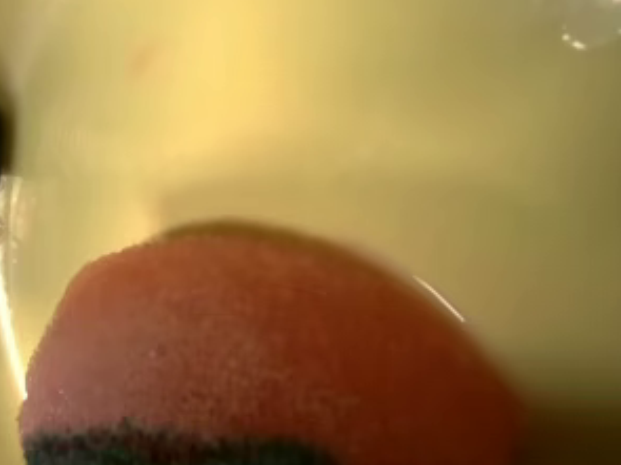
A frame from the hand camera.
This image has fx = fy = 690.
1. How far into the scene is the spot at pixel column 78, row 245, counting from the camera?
About 10.3 cm from the camera.
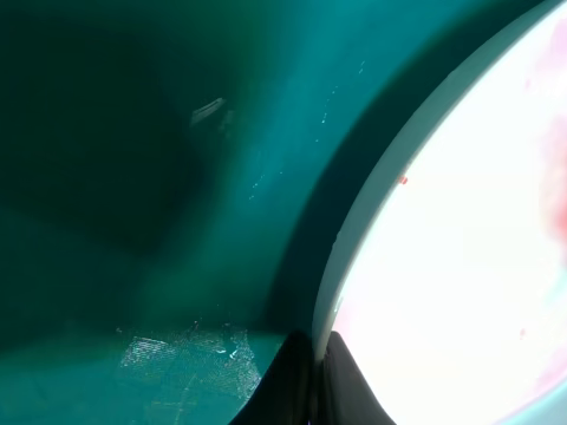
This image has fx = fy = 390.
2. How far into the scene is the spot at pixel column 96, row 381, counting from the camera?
About 9.4 cm from the camera.
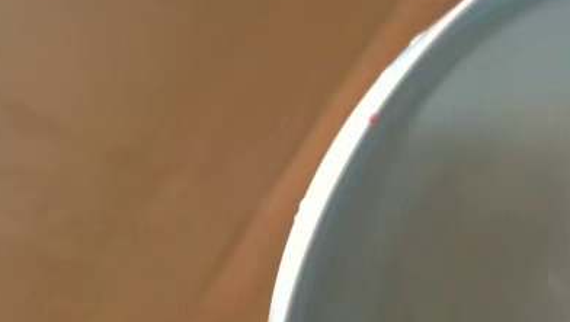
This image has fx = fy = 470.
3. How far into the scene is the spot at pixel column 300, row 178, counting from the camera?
About 60.7 cm from the camera.
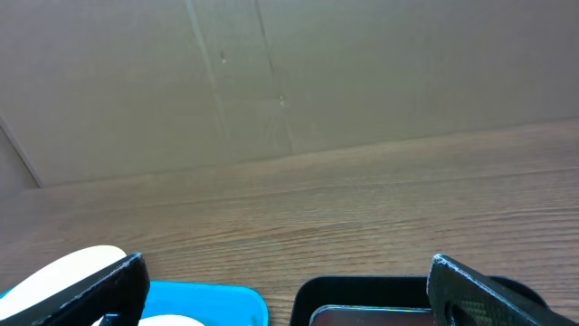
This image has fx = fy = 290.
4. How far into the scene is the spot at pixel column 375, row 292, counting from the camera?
About 26.0 cm from the camera.
